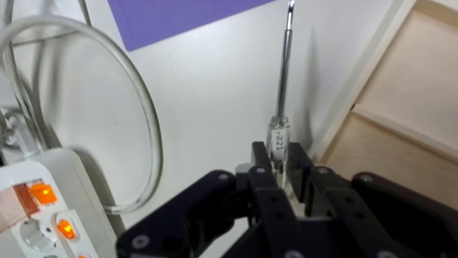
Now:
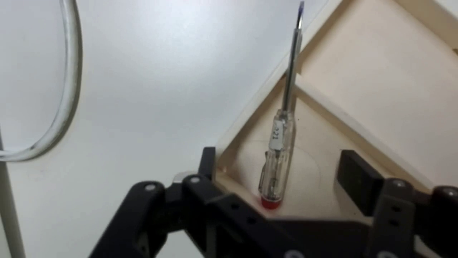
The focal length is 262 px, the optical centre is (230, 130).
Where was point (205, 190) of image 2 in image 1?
on the gripper
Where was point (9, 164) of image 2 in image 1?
[122, 214]
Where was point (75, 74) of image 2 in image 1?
[158, 141]
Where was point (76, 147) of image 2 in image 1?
[168, 194]
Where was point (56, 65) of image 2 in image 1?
[142, 137]
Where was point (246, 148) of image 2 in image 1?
hidden
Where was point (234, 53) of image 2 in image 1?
hidden
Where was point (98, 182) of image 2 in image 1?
hidden
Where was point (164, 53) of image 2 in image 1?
[221, 111]
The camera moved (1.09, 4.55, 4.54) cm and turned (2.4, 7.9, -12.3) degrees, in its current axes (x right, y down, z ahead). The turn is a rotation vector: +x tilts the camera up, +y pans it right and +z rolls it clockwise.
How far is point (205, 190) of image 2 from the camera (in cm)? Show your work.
In image 1: it moves with the camera, so can't triangulate
Depth ≈ 11.0 cm
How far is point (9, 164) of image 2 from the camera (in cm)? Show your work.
In image 1: (122, 214)
Lens distortion: small
Without the rotation = (122, 214) rotated by (-2.4, -7.9, 12.3) degrees = (57, 202)
Shift in x = 57 - 9 = 48 px
Pixels from centre = 57 - 230 = -173 px
Depth = (focal length * move right - pixels from centre * move ahead) / shift = (262 * 1.09 - (-173) * 4.54) / 48 = (285.58 - (-785.42)) / 48 = 1071 / 48 = 22.3 cm
